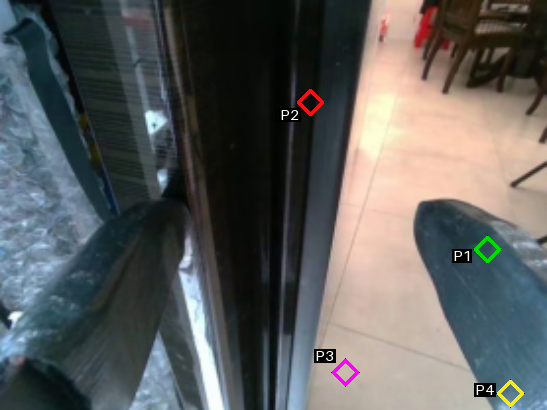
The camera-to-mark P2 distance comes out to 4 in.
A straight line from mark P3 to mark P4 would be 35 in long.
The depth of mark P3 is 34 in.
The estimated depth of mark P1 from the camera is 3 in.
